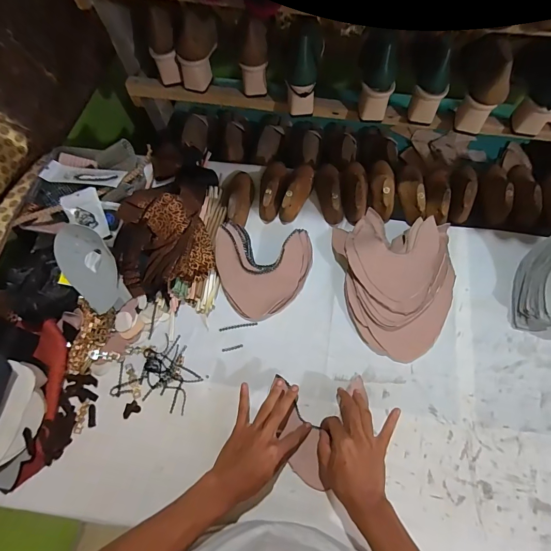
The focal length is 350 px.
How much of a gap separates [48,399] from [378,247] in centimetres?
63.0

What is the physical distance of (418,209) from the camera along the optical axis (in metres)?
0.654

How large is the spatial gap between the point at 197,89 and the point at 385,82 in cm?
35.6

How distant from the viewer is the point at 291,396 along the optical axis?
55.4 centimetres

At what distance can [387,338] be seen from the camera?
0.599 m

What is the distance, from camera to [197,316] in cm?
64.9

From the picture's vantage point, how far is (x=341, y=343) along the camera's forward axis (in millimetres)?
624

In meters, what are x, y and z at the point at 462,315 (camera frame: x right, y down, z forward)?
(0.339, 0.072, 0.630)

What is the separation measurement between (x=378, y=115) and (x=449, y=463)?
1.982 feet

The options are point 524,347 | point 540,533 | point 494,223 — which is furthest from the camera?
point 494,223

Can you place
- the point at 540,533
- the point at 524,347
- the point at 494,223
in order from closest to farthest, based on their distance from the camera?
the point at 540,533, the point at 524,347, the point at 494,223

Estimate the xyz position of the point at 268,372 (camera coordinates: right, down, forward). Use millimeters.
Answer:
(-12, 170, 609)

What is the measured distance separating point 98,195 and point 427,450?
0.741 metres

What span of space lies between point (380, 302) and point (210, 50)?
56.0 centimetres

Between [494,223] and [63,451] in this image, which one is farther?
[494,223]

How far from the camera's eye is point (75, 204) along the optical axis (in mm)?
677

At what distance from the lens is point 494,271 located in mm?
654

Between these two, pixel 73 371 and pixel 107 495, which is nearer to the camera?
pixel 107 495

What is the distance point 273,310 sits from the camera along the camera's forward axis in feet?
2.108

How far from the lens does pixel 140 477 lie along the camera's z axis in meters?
0.553

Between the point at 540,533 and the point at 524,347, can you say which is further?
the point at 524,347

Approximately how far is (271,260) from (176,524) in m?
0.447

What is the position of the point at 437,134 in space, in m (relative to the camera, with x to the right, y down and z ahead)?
(0.433, -0.378, 0.932)
